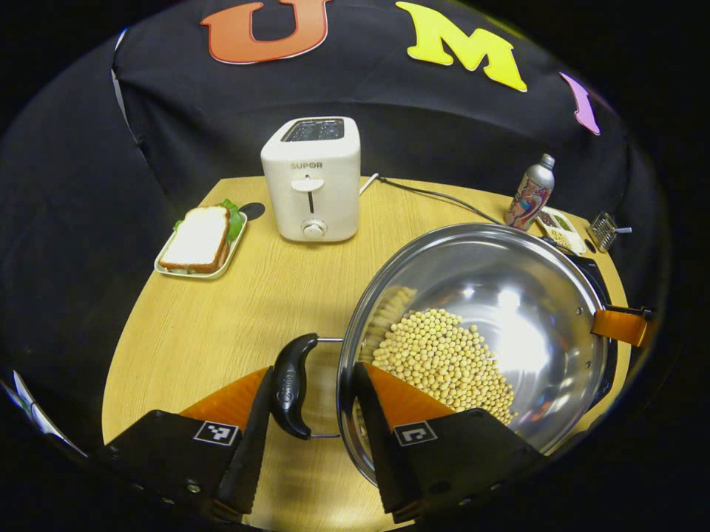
Identify the one closer to the camera: the surface at x=288, y=231 or the toaster @ x=313, y=178.
(A) the toaster @ x=313, y=178
(B) the surface at x=288, y=231
(A)

Let me know whether the sandwich plate @ x=200, y=244 is farther from the camera than 9 inches.
(A) Yes
(B) No
(A)

The surface at x=310, y=407 is less than 4 inches from camera, true?
(A) No
(B) Yes
(A)

whether the surface at x=379, y=120 is farther from the viewer than the surface at x=423, y=167
(A) No
(B) Yes
(A)

